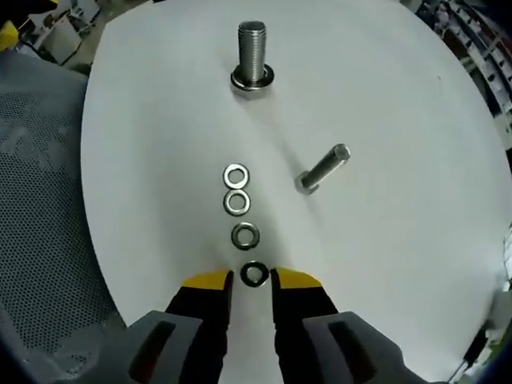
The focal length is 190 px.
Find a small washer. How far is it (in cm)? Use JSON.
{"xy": [235, 186], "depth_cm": 13.7}
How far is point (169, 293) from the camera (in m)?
0.12
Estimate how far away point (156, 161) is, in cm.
14.5
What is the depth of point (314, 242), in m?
0.13
